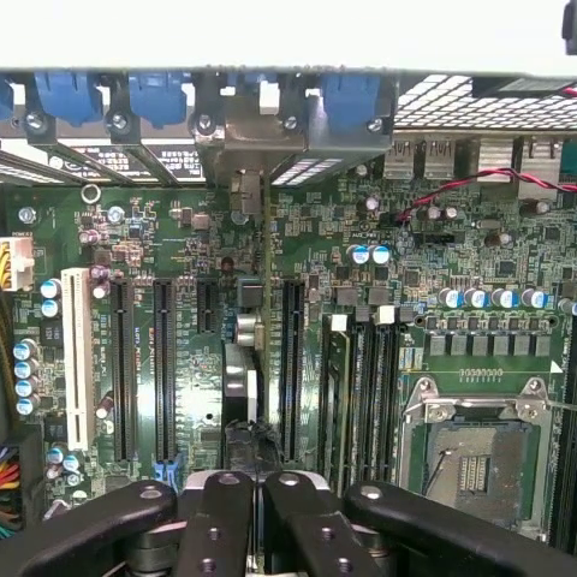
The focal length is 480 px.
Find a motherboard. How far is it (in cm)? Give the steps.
Pixel: (398, 349)
Edge pixels: (15, 322), (569, 363)
Size in the image = sqrt((569 - 15)^2 + (363 - 322)^2) = 556 px
Real size ≈ 27.4 cm
Distance = focal length * real size / size in the image = 480 * 27.4 / 556 = 23.7 cm
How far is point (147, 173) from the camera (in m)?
0.201
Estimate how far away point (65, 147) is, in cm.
12.5
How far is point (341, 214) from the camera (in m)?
0.222
